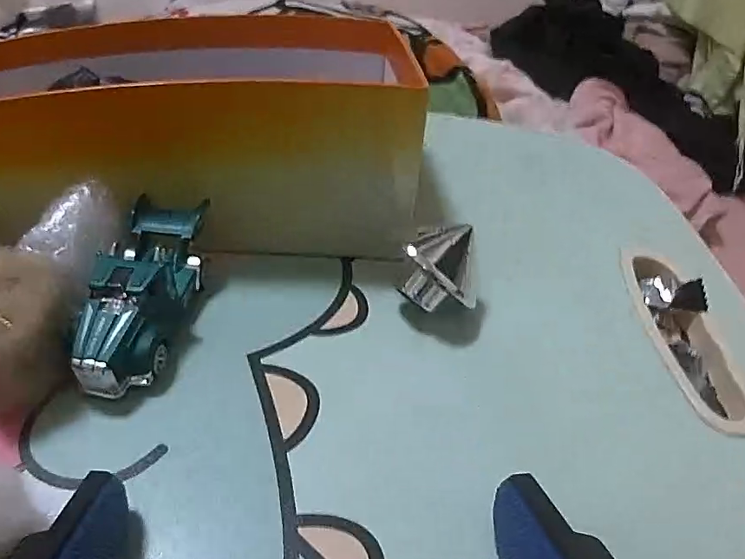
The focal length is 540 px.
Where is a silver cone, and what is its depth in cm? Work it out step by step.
Location: (438, 267)
Opposite edges: (435, 228), (437, 310)
Span in the image = √((437 − 435)² + (310 − 228)²) = 82 px
Actual span ≈ 2.7 cm
Depth = focal length × actual span / span in the image = 540 × 2.7 / 82 = 17.8 cm
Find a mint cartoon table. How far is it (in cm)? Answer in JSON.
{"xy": [485, 390], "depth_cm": 15.2}
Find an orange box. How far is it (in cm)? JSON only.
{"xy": [154, 155], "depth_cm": 16.4}
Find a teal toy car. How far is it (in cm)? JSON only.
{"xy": [138, 300], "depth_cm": 14.5}
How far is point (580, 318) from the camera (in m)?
0.177
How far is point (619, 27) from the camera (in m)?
0.899
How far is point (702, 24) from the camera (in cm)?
71.3
